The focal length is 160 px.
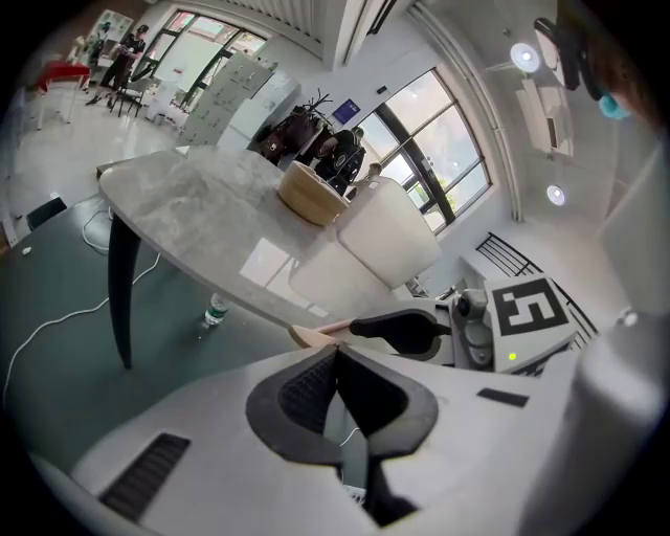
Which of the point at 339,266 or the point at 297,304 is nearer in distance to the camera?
the point at 297,304

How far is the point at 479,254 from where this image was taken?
13.005 ft

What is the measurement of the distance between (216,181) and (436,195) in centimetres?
464.6

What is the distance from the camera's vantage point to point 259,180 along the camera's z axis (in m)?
0.329

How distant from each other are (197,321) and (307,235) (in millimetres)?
786

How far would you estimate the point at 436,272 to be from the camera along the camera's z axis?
15.395 feet

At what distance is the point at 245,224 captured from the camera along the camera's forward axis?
196 mm

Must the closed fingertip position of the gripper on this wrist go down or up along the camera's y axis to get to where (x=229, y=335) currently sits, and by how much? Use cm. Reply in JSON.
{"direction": "down", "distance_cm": 31.2}

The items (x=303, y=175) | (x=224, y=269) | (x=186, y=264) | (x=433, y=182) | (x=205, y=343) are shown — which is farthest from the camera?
(x=433, y=182)

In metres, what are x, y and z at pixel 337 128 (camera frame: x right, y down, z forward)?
(0.054, -2.563, 2.336)

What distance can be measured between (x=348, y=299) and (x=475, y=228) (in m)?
5.805

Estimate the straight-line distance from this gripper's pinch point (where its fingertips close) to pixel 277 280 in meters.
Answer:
0.109

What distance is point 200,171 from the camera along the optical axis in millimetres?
180

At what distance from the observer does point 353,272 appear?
390 millimetres

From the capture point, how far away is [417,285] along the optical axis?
4.349m

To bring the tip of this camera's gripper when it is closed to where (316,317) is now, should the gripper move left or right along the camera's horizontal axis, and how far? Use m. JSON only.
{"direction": "left", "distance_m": 0.030}

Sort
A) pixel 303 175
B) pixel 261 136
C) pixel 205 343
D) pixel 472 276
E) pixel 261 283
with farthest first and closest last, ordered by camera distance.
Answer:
1. pixel 472 276
2. pixel 261 136
3. pixel 205 343
4. pixel 303 175
5. pixel 261 283

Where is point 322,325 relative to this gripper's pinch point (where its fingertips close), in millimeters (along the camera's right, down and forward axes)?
(-22, 15, 76)

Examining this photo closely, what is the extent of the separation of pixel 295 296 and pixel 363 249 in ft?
1.142

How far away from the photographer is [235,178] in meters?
0.249

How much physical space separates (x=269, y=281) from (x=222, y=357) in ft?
2.611

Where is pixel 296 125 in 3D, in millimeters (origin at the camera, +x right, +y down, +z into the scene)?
(-515, -1959, 1694)

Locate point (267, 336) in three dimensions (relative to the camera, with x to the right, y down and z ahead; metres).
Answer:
(-0.432, 0.439, 0.932)

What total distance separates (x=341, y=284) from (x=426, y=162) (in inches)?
166.56

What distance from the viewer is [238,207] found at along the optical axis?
20.4 centimetres

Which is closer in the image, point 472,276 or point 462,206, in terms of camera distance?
point 462,206

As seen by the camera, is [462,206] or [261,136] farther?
[462,206]
